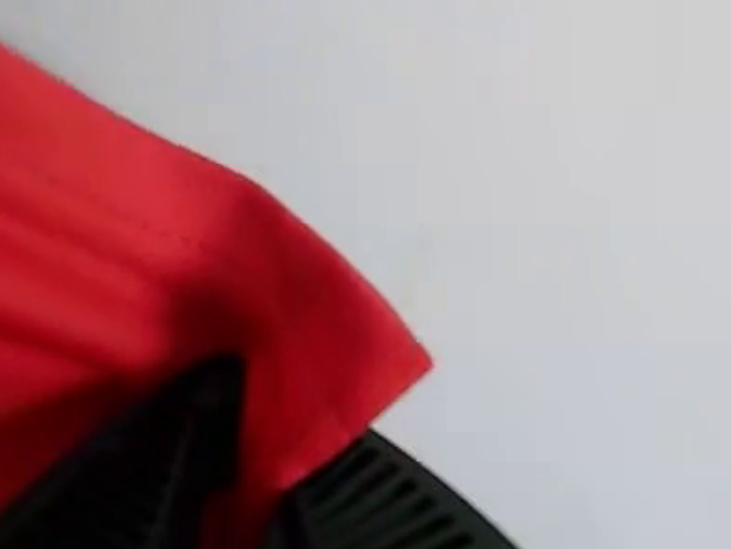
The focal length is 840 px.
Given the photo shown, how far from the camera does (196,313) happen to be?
0.140m

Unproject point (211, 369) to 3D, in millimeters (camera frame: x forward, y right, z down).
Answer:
(130, -24, 15)

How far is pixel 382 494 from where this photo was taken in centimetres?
10.4

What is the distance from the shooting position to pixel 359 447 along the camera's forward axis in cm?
11.4

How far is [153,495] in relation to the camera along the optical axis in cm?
10.1

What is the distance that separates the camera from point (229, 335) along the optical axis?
139 millimetres

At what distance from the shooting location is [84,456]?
10.7 cm

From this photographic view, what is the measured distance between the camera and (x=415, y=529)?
0.098 metres

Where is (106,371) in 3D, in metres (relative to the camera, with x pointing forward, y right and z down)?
(0.140, -0.044, 0.016)

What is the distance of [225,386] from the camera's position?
0.126 m

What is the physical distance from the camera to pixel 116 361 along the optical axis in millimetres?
140
